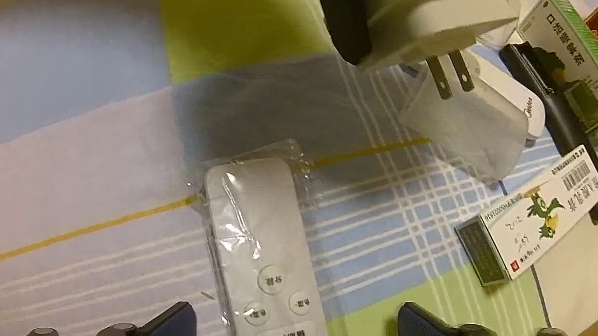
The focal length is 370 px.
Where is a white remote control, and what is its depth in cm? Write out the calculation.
Position in the image: (271, 297)
Edge pixels: (225, 298), (315, 277)
Size in the image = √((315 - 225)² + (298 - 277)²) = 92 px
Real size ≈ 3.7 cm
Distance from the camera = focal length × real size / size in the image = 370 × 3.7 / 92 = 14.9 cm
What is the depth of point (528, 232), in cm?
15.5
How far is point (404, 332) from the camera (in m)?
0.134
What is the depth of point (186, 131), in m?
0.172
